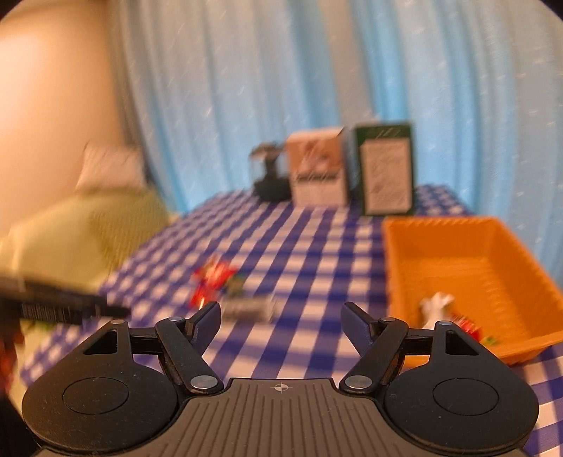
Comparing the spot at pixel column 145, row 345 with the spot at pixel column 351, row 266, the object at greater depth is the spot at pixel column 351, row 266.
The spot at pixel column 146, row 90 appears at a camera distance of 118.8 cm.
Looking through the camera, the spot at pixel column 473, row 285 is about 30.9 cm away.
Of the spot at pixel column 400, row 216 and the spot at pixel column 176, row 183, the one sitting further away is the spot at pixel column 176, row 183.
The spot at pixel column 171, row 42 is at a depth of 93.5 cm.
